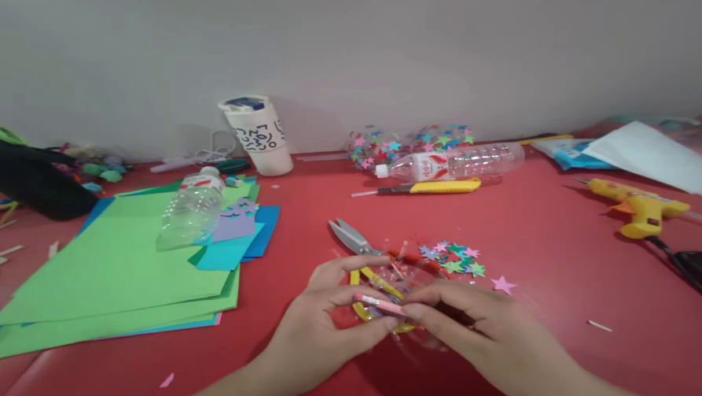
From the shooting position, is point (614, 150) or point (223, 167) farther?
point (223, 167)

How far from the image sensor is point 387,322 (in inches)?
6.90

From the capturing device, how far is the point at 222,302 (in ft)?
0.870

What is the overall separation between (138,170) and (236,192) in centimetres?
31.6

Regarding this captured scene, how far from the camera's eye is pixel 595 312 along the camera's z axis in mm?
237

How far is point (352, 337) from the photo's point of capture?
0.157 m

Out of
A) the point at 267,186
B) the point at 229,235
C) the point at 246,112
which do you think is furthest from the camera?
the point at 267,186

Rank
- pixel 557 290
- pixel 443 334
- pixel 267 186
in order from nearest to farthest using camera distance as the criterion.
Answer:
pixel 443 334 → pixel 557 290 → pixel 267 186

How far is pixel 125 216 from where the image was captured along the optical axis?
42.1 cm

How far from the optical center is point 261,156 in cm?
49.6

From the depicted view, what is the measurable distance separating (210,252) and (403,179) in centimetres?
35.6

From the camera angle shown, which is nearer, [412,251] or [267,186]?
[412,251]

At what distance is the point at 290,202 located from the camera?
436 mm

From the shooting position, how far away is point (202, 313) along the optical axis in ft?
0.838

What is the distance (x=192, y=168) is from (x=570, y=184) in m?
0.733

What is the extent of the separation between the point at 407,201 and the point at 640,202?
29.8cm

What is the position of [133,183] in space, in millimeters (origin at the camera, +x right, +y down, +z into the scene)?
(-472, -41, 528)

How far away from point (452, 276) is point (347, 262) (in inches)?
5.64

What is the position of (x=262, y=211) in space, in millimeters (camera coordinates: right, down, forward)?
(-148, 30, 412)

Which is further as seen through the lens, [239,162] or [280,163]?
[239,162]

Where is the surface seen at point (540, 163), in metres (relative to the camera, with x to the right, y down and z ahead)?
(0.350, -0.083, 0.487)

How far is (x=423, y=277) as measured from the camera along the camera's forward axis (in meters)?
0.279

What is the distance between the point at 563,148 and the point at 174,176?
791 millimetres
